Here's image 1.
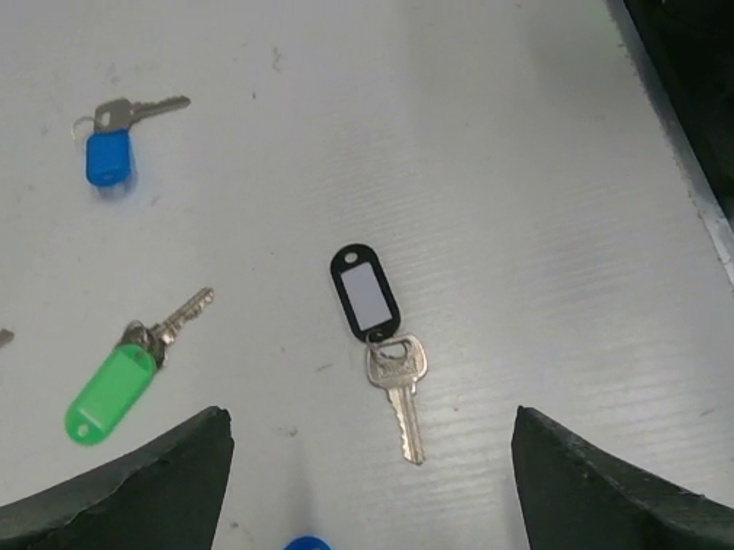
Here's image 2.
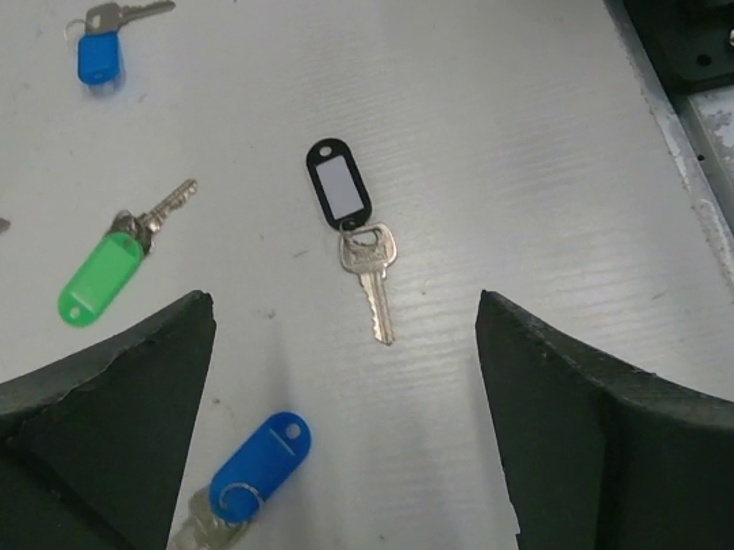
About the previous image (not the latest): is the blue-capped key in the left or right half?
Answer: left
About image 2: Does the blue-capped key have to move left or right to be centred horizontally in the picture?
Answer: right
